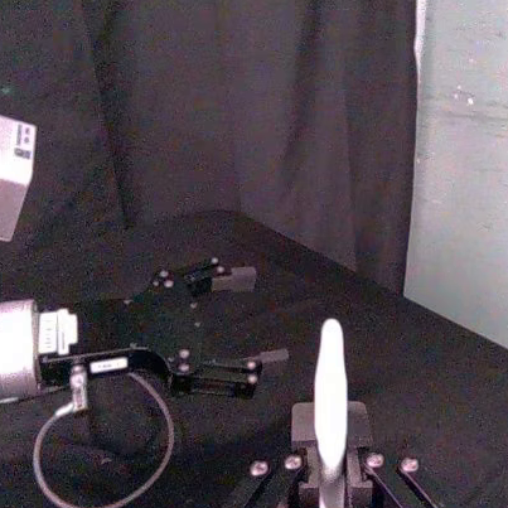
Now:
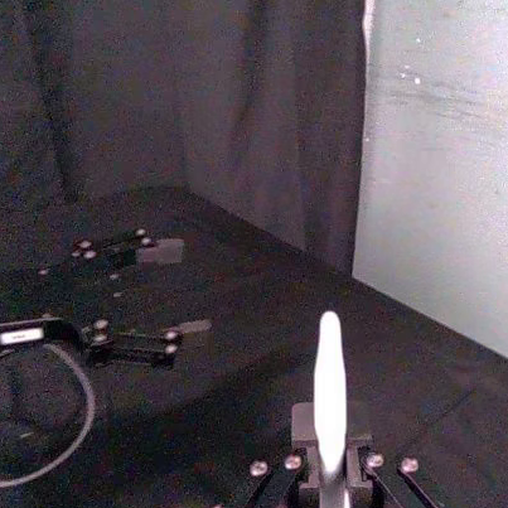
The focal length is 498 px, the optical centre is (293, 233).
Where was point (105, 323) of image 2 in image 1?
[187, 352]
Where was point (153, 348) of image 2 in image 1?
[234, 378]
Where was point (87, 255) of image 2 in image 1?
[166, 284]
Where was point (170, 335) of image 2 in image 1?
[251, 365]
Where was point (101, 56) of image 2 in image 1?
[160, 86]
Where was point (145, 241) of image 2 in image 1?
[220, 269]
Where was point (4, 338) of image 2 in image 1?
[93, 367]
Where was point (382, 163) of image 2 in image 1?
[434, 183]
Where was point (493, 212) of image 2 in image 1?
out of view
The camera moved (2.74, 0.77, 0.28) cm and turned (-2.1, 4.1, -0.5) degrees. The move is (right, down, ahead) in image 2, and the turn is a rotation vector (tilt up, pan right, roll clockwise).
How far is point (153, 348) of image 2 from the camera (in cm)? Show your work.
In image 1: (234, 378)
Lens distortion: small
Without the rotation = (234, 378) rotated by (2.1, -4.1, 0.5) degrees = (197, 359)
Disparity in x = 197 - 153 = 44 px
Pixels from centre = 197 - 293 = -96 px
Depth = (focal length × move right - pixels from centre × move ahead) / disparity = (498 × 2.74 - (-96) × 0.28) / 44 = (1364.52 - (-26.88)) / 44 = 1391.4 / 44 = 31.6 cm
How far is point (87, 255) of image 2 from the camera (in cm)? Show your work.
In image 1: (166, 284)
Lens distortion: small
Without the rotation = (166, 284) rotated by (2.1, -4.1, 0.5) degrees = (127, 265)
Disparity in x = 127 - 87 = 40 px
Pixels from centre = 127 - 293 = -166 px
Depth = (focal length × move right - pixels from centre × move ahead) / disparity = (498 × 2.74 - (-166) × 0.28) / 40 = (1364.52 - (-46.48)) / 40 = 1411 / 40 = 35.3 cm
